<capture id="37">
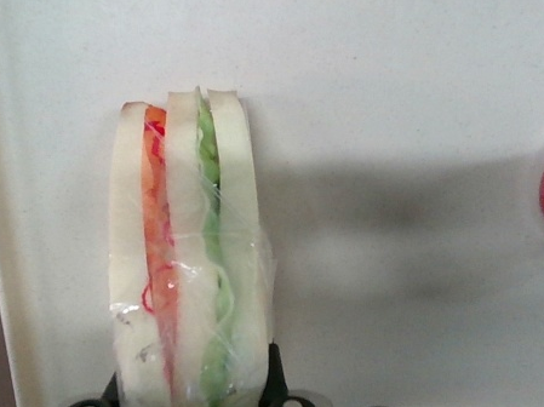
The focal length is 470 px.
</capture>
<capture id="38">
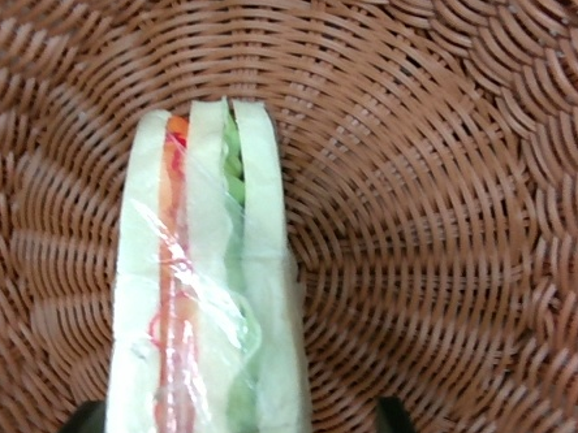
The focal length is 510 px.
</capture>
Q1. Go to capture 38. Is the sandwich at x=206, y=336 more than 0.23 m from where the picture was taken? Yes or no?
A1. No.

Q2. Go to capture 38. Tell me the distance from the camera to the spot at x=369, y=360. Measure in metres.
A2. Approximately 0.206 m.

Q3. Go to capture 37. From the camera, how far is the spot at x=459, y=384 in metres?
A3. Approximately 0.218 m.

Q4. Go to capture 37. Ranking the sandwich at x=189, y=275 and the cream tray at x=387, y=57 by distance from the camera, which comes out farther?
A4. It's the cream tray.

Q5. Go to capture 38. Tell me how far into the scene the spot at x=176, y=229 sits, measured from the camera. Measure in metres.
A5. Close to 0.146 m.

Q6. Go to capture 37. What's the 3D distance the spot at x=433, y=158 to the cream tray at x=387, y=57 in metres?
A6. Around 0.045 m.

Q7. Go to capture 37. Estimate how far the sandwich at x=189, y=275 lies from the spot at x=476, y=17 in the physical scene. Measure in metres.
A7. Roughly 0.148 m in a straight line.

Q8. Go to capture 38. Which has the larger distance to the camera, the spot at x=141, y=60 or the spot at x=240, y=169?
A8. That's the spot at x=141, y=60.

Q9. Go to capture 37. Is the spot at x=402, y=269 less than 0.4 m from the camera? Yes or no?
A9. Yes.

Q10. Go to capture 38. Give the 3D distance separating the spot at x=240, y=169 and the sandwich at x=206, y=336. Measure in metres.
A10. Around 0.055 m.

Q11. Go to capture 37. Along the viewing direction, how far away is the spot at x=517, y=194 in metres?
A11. Approximately 0.200 m.

